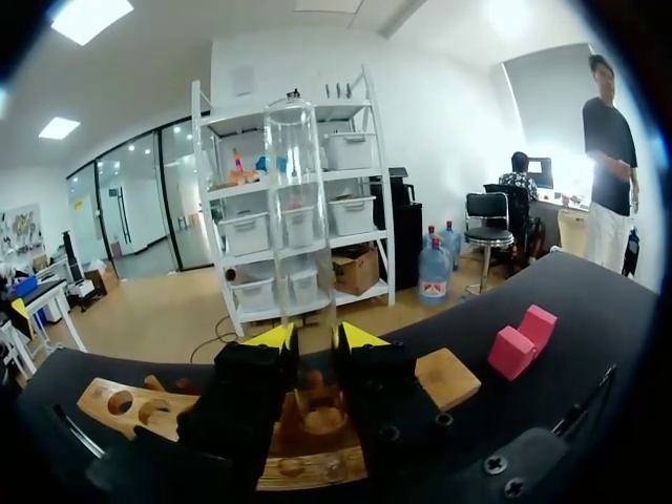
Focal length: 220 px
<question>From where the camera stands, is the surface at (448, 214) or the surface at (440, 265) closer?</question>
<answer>The surface at (440, 265)</answer>
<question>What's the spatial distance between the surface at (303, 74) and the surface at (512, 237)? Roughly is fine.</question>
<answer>Roughly 2.0 m</answer>
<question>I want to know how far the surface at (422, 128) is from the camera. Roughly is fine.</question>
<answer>Roughly 1.7 m</answer>
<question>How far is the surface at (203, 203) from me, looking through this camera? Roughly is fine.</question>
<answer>Roughly 1.1 m</answer>
